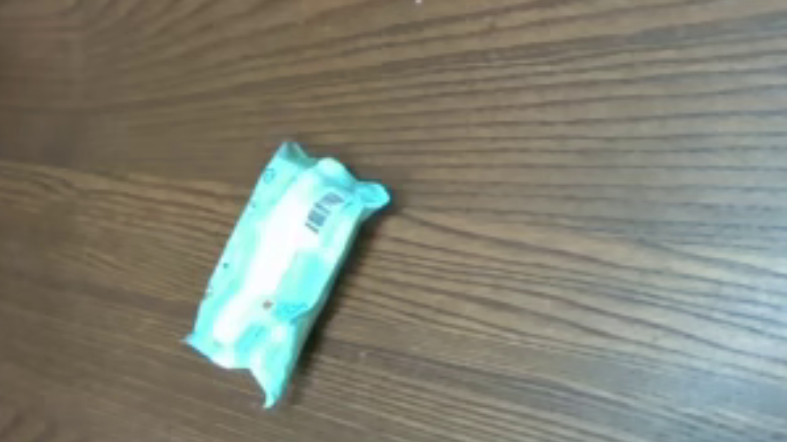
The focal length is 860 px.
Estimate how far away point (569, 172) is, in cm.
41.6
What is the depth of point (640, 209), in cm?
39.8
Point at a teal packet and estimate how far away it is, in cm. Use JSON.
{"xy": [311, 206], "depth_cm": 44.1}
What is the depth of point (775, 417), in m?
0.359
